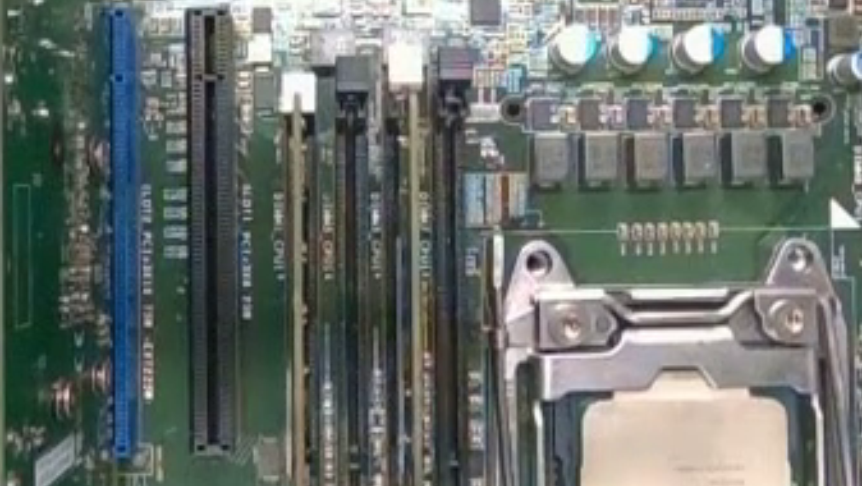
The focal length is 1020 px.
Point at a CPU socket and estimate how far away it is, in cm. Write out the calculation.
Location: (679, 443)
Edges: (511, 463), (853, 460)
Size in the image = √((853 − 511)² + (463 − 460)²) = 342 px
True size ≈ 7.1 cm
Depth = focal length × true size / size in the image = 1020 × 7.1 / 342 = 21.2 cm
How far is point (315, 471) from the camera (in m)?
0.21
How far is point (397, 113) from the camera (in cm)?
20.6
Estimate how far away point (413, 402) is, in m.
0.21
